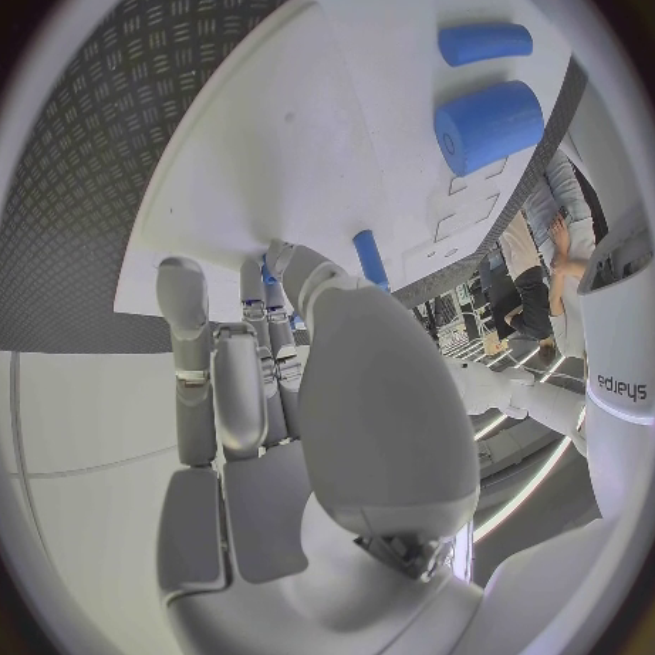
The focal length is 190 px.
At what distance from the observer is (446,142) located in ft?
0.242

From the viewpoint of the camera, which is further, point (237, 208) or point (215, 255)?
point (215, 255)

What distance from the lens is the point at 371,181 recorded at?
0.097m

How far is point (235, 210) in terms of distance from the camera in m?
0.084

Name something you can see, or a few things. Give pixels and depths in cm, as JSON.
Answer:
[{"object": "board", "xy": [314, 155], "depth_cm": 7.4}]

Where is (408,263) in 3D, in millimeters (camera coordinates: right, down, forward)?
(115, -72, 251)

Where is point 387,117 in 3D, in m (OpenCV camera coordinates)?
(0.031, -0.086, 0.073)

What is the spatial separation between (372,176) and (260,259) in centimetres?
8.8

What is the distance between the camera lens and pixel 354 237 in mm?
142

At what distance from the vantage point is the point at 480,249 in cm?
32.1

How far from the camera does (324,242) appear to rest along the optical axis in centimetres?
13.8

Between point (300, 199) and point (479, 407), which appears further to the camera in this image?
point (479, 407)

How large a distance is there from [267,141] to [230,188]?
0.025m

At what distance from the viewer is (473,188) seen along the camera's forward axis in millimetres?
115

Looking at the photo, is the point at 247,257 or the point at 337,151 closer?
the point at 337,151

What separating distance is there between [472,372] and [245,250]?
1.529 ft

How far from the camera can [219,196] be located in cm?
7.3

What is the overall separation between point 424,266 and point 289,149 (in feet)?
0.918
